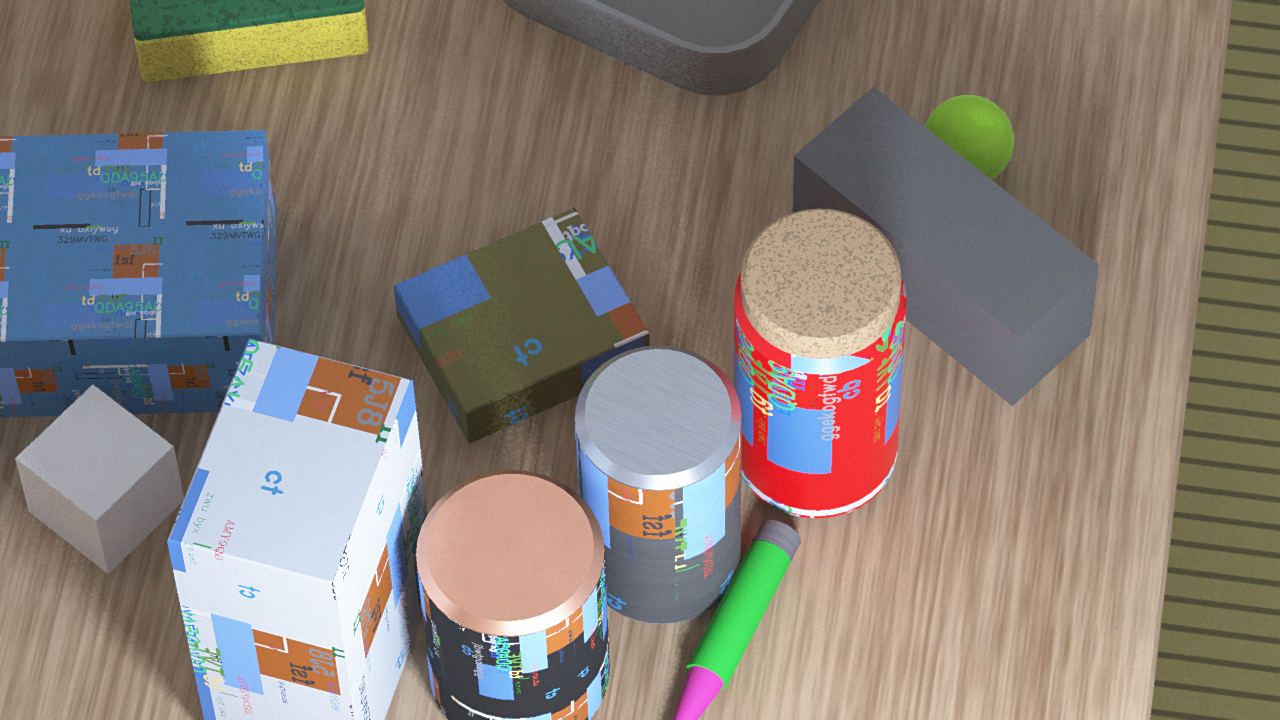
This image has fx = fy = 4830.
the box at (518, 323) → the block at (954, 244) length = 0.2 m.
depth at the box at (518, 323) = 2.0 m.
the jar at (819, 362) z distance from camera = 1.9 m.
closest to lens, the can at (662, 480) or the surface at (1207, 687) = The can at (662, 480).
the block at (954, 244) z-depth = 2.0 m.
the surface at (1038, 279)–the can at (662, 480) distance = 0.2 m.
